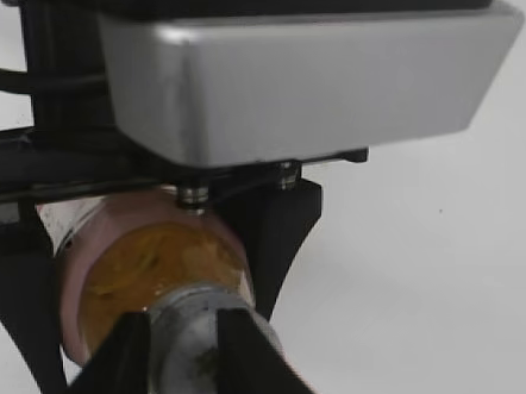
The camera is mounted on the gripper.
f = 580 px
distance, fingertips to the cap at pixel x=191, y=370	0.4 inches
